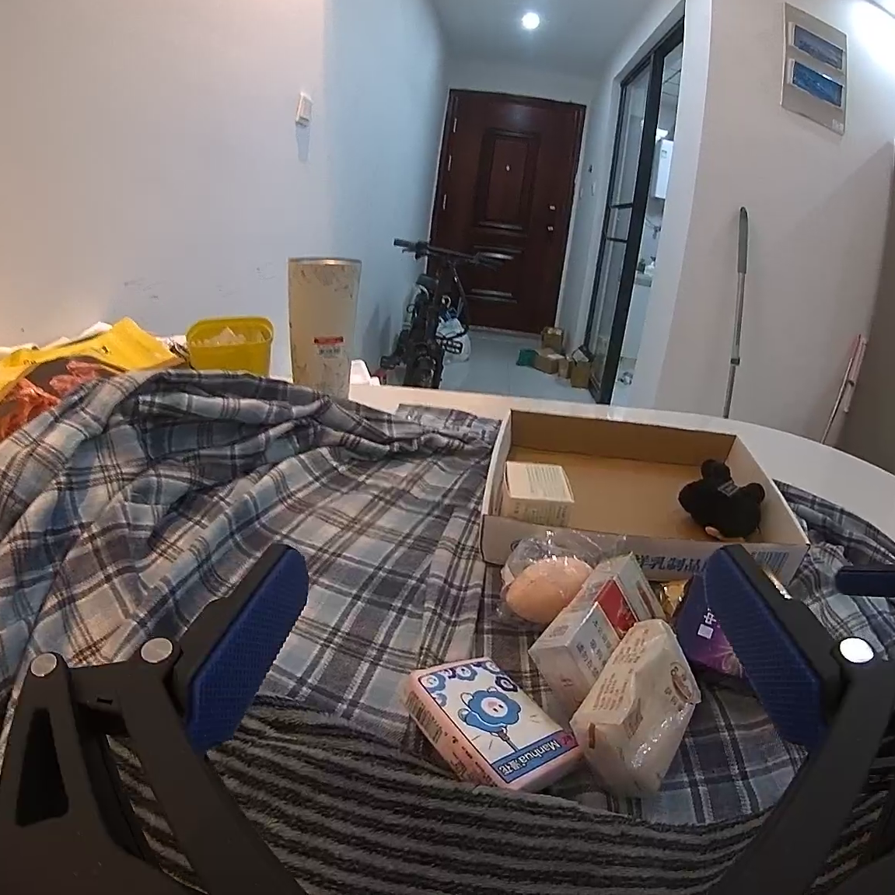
The small white box seen at (536, 496) is the destination. Which way should the plaid shirt seen at (117, 514) be pushed: left or right?

Right.

Relative to the shallow cardboard box seen at (627, 472), is the plaid shirt seen at (117, 514) on the left or the right in the image?

Left.

Does the small white box seen at (536, 496) measure under 60 mm across?

Yes.

The plaid shirt seen at (117, 514) is fixed in place. Closer to the camera or farther from it: which way does the shallow cardboard box seen at (627, 472) have to go to reach it?

Closer.

Suppose the small white box seen at (536, 496) doesn't move. Would the shallow cardboard box seen at (627, 472) have to travel farther from the camera or closer to the camera to reach it?

Closer.

